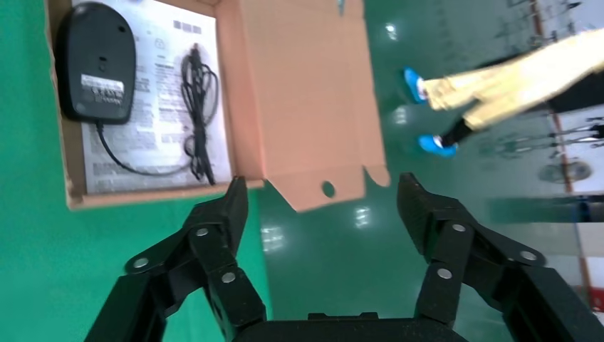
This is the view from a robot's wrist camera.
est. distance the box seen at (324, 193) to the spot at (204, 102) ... 183 mm
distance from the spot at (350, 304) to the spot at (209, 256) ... 482 mm
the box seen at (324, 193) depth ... 393 mm
